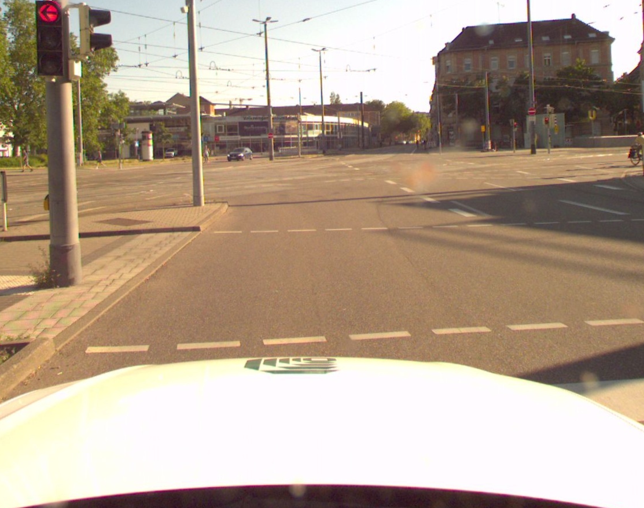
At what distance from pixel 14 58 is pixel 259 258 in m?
61.8

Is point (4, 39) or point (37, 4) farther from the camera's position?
point (4, 39)

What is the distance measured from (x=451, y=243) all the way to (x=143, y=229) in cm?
538

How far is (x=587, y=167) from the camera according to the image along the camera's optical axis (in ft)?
94.2

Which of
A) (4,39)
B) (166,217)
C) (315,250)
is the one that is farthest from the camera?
(4,39)

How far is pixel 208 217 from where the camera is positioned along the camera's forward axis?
11.5 metres

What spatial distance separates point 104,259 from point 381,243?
13.7ft

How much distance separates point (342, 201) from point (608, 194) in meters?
7.93

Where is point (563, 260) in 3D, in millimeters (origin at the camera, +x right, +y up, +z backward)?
(3132, -33, -7739)

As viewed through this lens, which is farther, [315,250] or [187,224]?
[187,224]

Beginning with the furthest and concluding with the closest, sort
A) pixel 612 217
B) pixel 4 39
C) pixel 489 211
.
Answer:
pixel 4 39, pixel 489 211, pixel 612 217

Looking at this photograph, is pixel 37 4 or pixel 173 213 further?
pixel 173 213

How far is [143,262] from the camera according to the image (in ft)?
24.5

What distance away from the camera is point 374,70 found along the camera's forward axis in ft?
98.7

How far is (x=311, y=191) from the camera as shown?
18453 millimetres

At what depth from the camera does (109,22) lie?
6066mm

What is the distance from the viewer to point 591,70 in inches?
2995

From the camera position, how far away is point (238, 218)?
12195 millimetres

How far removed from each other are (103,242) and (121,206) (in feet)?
21.1

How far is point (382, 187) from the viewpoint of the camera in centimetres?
1951

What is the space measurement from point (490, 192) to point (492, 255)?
10543 millimetres

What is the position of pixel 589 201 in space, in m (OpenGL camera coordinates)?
(6.95, 1.43, -15.22)

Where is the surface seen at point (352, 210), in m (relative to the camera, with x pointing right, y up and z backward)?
(0.68, 1.07, -13.72)
